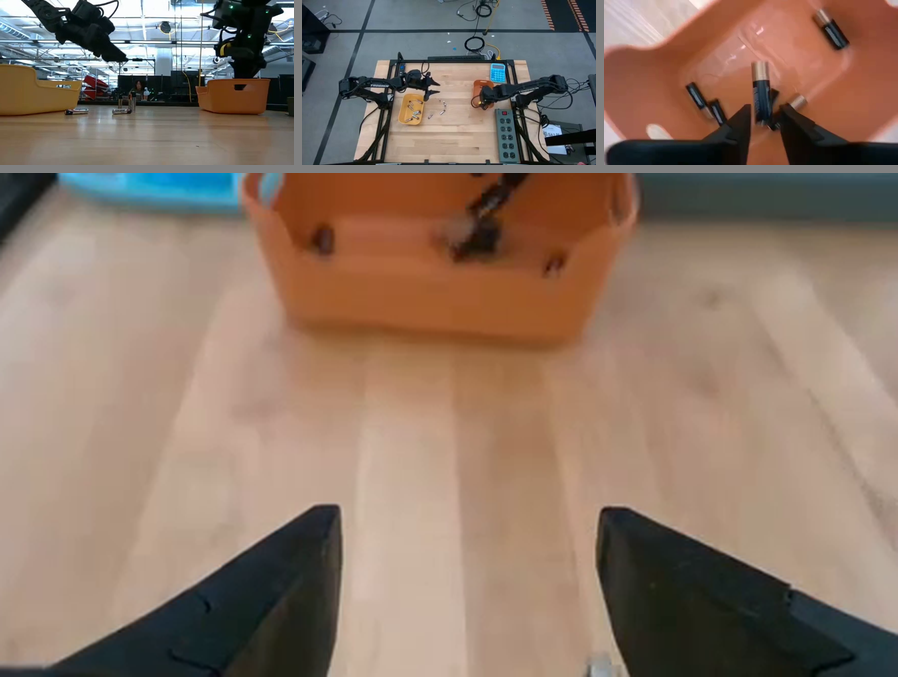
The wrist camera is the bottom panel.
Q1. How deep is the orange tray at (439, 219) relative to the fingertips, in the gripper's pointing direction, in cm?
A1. Looks like 35.3 cm.

